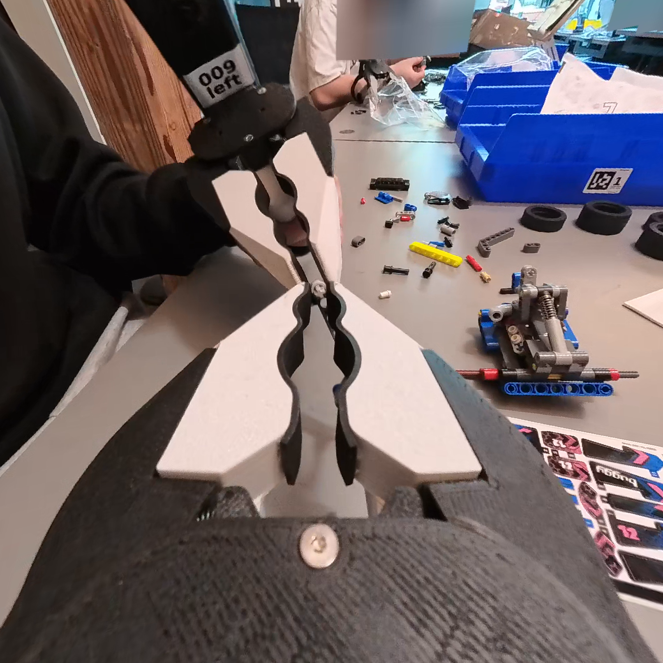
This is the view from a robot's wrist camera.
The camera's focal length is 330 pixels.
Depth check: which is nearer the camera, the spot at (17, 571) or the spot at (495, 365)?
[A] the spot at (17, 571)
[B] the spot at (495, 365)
[A] the spot at (17, 571)
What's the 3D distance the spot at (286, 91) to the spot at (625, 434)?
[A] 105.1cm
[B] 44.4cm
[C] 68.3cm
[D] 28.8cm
[D] 28.8cm
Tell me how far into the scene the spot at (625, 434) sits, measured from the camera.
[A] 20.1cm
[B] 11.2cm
[A] 20.1cm
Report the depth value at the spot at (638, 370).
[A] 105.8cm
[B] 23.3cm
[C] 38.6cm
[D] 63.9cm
[B] 23.3cm
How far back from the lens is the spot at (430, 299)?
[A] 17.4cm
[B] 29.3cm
[B] 29.3cm
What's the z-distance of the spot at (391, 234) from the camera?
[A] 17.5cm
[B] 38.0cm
[B] 38.0cm
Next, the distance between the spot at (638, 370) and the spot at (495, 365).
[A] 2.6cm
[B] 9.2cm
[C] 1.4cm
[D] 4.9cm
[B] 9.2cm
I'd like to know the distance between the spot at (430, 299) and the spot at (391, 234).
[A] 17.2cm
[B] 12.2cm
[B] 12.2cm
